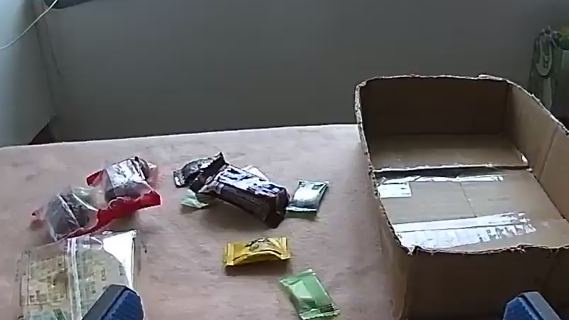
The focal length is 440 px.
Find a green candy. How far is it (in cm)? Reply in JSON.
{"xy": [311, 301], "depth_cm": 26.9}
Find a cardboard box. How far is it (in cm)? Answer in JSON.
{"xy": [493, 201], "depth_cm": 34.8}
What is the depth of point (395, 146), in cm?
43.6
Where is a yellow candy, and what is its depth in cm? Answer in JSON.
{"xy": [264, 249], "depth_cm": 30.5}
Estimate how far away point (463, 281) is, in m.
0.222
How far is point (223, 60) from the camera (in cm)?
87.1
